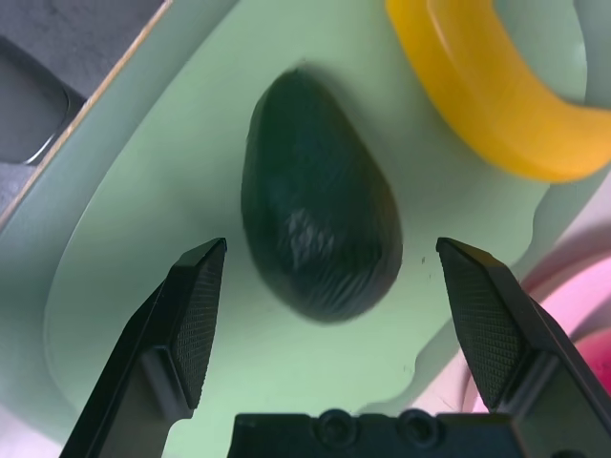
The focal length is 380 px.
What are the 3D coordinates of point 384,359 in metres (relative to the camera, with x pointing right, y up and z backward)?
(0.047, -0.072, -0.207)

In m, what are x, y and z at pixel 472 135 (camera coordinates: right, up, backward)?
(0.076, 0.041, -0.165)

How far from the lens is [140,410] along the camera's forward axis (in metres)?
0.07

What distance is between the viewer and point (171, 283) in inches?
3.76

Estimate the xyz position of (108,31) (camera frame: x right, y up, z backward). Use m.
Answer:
(-0.379, 0.391, -0.736)

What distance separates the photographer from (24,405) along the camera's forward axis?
0.17 meters

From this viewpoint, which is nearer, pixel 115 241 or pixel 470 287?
pixel 470 287

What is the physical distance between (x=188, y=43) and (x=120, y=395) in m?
0.13

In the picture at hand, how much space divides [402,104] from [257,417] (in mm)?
146

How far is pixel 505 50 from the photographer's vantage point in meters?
0.15

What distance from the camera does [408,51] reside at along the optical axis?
158 millimetres

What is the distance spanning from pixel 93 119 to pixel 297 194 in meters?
0.09

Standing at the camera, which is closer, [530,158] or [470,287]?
[470,287]

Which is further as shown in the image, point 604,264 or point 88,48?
point 88,48

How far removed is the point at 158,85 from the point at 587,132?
0.19m

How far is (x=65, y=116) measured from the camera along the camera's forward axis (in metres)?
0.30

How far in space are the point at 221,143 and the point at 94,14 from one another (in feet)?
2.55

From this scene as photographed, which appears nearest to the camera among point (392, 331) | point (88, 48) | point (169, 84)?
point (169, 84)

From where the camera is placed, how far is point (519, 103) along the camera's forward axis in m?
0.16

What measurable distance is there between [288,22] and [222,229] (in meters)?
0.09

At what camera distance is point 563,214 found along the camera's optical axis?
203mm

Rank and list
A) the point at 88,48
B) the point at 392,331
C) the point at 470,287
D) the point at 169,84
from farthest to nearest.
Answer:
the point at 88,48, the point at 392,331, the point at 169,84, the point at 470,287

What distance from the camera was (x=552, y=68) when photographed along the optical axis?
176mm
